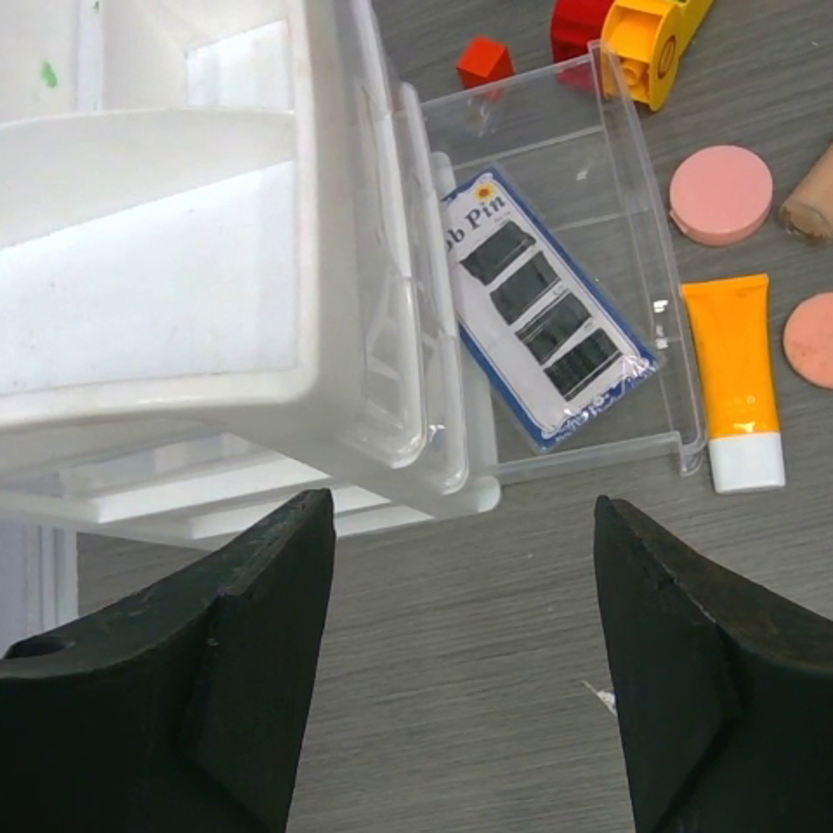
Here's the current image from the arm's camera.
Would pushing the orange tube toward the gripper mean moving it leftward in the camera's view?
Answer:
yes
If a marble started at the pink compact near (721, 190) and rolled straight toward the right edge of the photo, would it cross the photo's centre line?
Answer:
no
